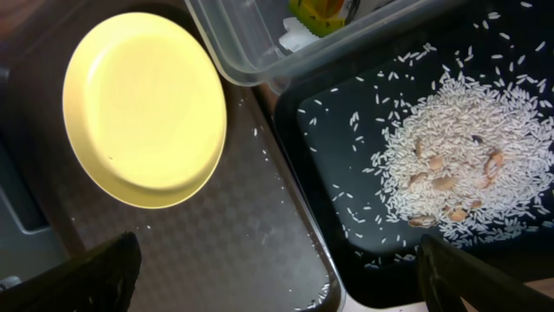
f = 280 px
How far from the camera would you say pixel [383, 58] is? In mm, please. 221 mm.
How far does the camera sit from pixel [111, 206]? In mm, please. 321 mm.
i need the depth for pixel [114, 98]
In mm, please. 293 mm.
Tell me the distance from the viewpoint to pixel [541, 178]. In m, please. 0.207 m.
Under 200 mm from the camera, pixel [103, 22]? No.
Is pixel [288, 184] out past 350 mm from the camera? No.
